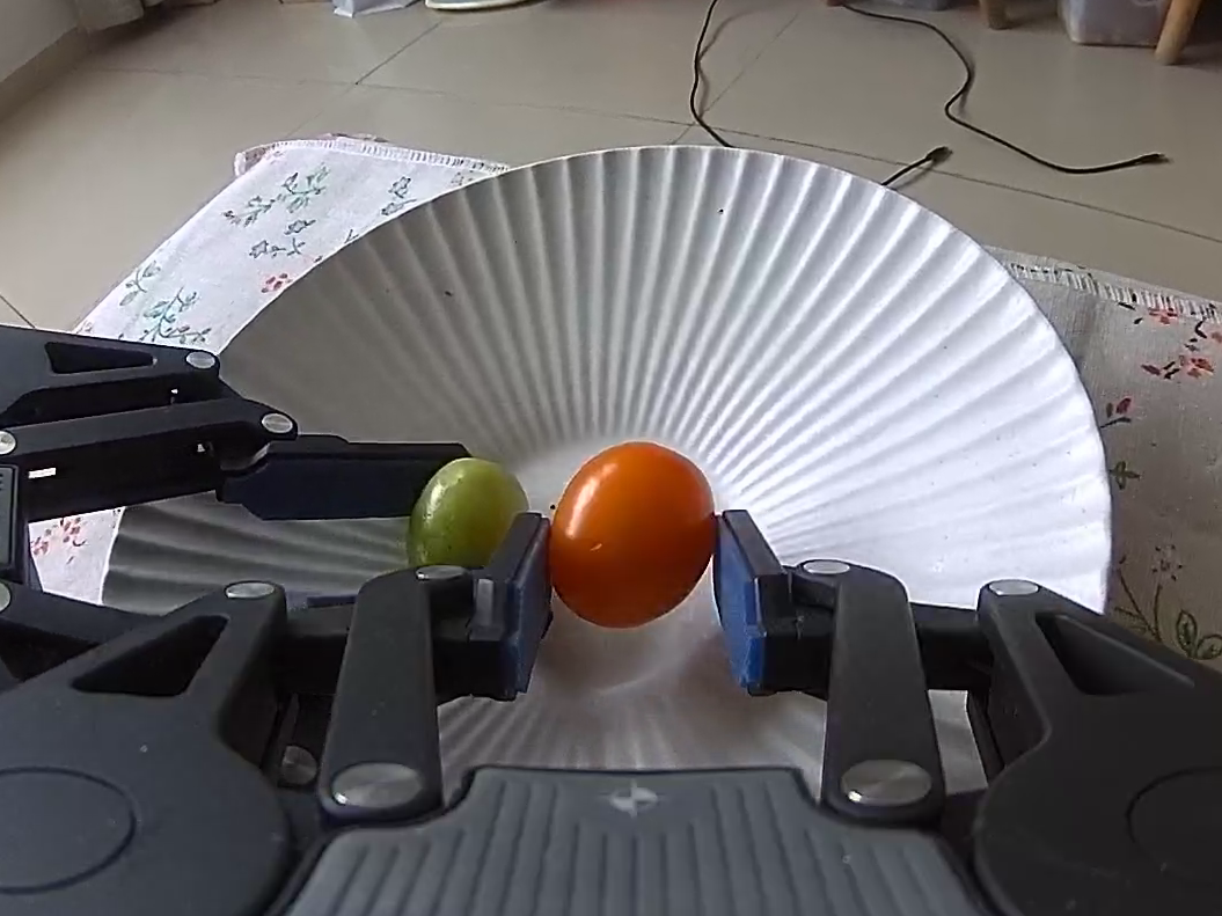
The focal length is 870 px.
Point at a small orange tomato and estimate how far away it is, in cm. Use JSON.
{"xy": [634, 520], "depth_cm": 14.1}
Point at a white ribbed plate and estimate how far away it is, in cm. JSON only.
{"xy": [858, 379], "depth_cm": 18.2}
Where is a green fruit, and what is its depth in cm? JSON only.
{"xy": [473, 499], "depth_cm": 17.1}
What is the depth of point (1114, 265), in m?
0.650
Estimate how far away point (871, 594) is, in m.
0.093
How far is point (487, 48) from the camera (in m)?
1.194
